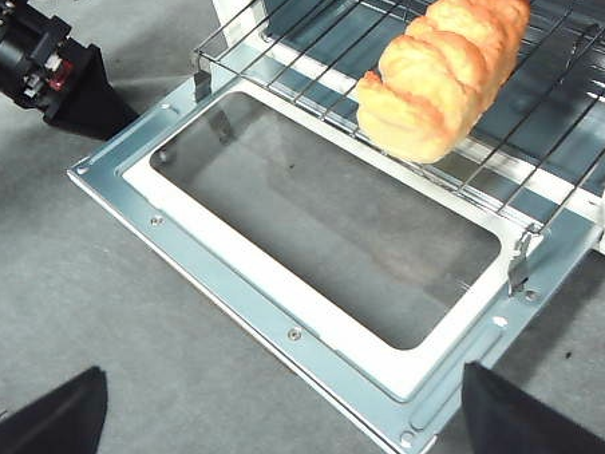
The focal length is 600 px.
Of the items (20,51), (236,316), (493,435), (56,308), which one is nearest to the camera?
(493,435)

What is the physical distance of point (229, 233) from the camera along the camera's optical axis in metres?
0.378

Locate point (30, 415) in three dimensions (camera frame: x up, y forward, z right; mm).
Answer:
(-31, 97, -44)

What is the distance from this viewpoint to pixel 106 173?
16.46 inches

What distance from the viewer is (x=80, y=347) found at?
388 mm

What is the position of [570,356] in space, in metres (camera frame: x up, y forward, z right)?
(-0.071, 0.334, 0.146)

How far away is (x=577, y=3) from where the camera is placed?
403 mm

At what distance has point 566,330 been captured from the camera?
1.125ft

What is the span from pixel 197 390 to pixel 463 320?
16.0 cm

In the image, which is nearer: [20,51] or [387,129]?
[387,129]

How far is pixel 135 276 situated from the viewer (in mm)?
414

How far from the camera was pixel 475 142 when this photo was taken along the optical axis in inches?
14.17

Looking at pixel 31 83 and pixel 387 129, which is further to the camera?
pixel 31 83

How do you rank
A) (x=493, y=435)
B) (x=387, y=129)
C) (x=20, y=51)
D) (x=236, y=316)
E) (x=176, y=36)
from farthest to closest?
(x=176, y=36) > (x=20, y=51) > (x=236, y=316) > (x=387, y=129) > (x=493, y=435)

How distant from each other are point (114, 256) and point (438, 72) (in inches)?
9.97

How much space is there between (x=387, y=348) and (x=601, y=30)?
0.823 feet

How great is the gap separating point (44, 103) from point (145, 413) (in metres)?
0.222

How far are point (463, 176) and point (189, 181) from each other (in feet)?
0.667

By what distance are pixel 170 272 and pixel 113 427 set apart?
108 mm

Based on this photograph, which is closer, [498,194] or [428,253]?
[498,194]

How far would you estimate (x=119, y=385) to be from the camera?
368 mm

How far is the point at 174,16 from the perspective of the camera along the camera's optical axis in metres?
0.578

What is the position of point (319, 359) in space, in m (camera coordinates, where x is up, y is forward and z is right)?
(-0.071, 0.320, 0.009)
